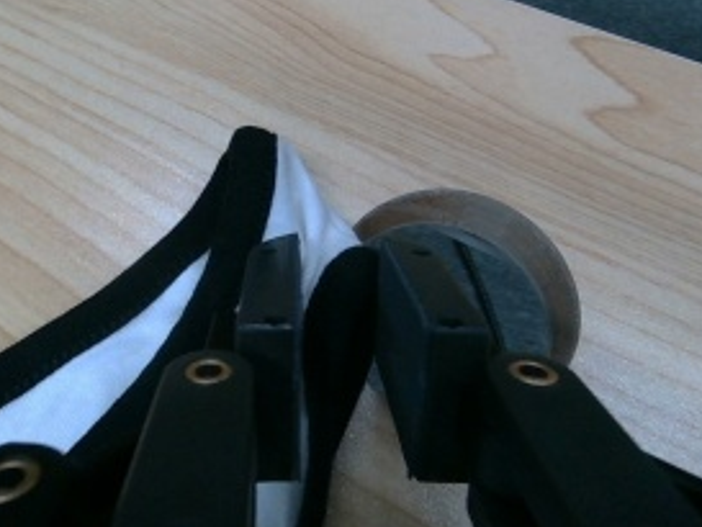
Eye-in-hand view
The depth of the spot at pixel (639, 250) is 12.4 cm.
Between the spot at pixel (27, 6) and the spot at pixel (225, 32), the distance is 5.8 cm.
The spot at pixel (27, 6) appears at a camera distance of 14.5 cm.
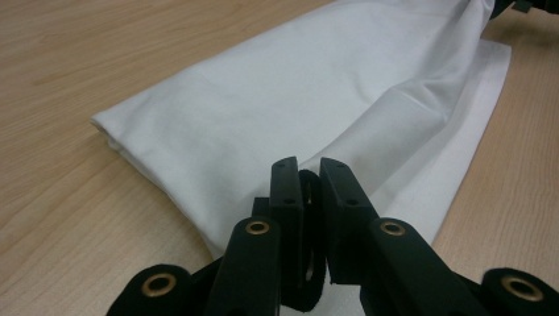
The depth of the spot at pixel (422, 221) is 15.8 cm.
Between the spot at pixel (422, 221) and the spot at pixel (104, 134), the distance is 19.6 cm.
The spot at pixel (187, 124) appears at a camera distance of 17.7 cm.
